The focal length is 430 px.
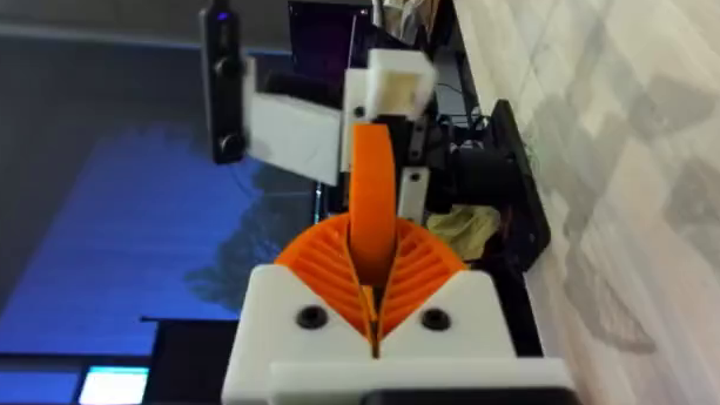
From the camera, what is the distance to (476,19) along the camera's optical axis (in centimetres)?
66.0

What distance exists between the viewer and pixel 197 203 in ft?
9.410

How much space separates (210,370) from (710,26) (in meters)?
2.025

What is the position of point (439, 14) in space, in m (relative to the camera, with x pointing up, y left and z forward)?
(0.518, -0.220, 1.177)

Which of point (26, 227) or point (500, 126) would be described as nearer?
point (500, 126)

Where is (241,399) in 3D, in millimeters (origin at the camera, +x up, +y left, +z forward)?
(-44, 27, 97)

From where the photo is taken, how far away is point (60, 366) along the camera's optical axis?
2413mm

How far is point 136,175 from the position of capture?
2923 mm

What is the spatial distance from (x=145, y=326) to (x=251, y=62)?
2600 mm

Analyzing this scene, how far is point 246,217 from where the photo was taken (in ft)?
9.368

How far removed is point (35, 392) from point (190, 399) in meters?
1.197

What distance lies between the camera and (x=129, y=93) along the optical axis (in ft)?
10.592

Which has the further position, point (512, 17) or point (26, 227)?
point (26, 227)

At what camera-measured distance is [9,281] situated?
257.5cm

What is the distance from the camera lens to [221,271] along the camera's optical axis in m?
2.683

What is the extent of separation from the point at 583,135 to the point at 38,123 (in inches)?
144.99

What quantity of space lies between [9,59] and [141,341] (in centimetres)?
248.4

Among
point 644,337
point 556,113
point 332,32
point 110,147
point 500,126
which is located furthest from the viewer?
point 110,147

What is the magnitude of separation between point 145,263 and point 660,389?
2.853 meters

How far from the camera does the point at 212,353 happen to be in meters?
1.915

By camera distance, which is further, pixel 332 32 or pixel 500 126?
pixel 332 32

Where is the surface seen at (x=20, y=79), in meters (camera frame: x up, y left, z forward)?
(0.920, 2.526, 3.205)

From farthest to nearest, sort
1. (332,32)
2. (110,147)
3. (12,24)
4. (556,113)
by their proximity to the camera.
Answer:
(12,24) → (110,147) → (332,32) → (556,113)
